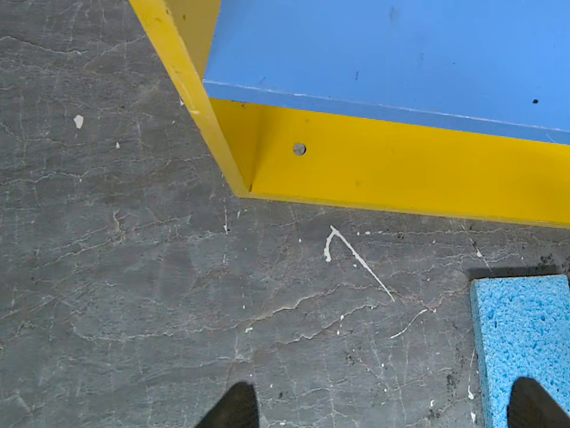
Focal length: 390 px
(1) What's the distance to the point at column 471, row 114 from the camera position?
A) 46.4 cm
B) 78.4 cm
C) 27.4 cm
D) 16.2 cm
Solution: D
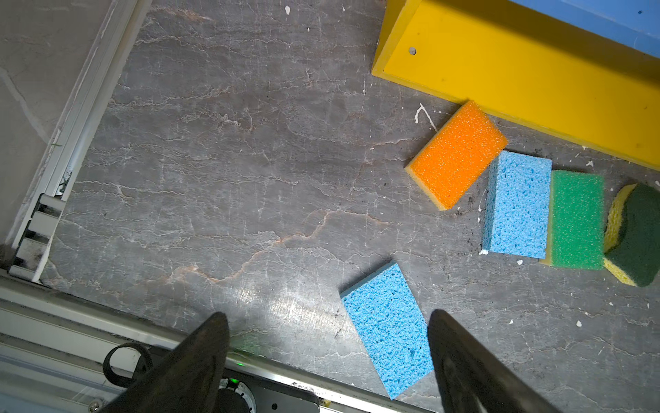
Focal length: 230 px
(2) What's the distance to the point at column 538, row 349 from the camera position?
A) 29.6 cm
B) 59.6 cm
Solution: A
